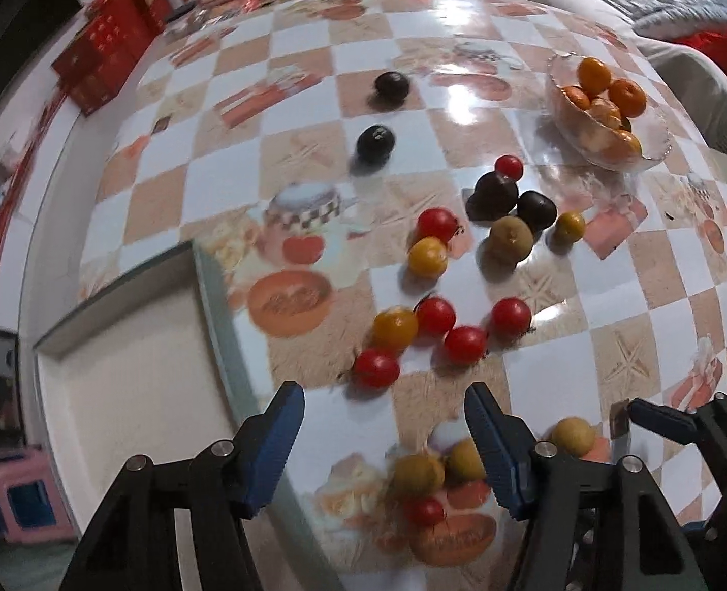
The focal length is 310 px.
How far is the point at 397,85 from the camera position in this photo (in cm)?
19.9

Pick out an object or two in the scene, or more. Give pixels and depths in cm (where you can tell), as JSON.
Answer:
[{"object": "table", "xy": [227, 162], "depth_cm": 21.2}, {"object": "tablecloth", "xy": [481, 106], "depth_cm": 21.1}, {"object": "tray", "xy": [126, 401], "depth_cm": 16.7}, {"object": "glass bowl", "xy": [654, 152]}]

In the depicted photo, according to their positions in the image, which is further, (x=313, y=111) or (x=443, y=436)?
(x=313, y=111)

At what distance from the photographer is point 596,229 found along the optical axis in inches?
6.99

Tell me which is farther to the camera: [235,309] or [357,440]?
[235,309]

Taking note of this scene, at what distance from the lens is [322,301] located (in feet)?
0.586

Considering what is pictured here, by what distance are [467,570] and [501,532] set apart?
3.4 centimetres

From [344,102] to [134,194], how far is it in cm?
19.8

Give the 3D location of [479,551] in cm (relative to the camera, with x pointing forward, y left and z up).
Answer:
(13.3, -6.8, -15.5)

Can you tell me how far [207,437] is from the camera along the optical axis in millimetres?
158

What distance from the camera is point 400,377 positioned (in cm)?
16.5

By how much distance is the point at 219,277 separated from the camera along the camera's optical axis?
17.7cm

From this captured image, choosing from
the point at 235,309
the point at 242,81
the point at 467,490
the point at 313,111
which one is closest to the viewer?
the point at 467,490

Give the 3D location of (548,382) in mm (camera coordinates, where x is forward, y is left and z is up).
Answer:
(156, -108, -51)

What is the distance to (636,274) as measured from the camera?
0.167 metres

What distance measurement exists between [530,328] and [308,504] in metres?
0.166

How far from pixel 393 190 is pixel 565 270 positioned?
0.124 meters

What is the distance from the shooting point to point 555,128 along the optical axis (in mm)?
203
